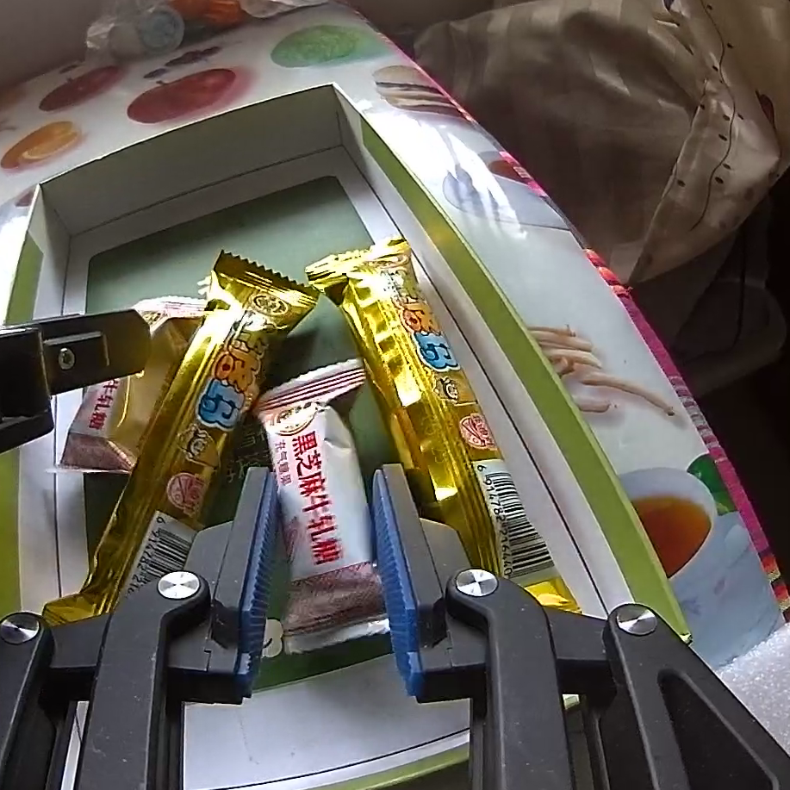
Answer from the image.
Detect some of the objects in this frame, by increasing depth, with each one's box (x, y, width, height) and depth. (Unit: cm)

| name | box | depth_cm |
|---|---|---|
| gold snack packet | [307, 238, 271, 372] | 11.9 |
| gold snack packet | [43, 252, 276, 373] | 16.1 |

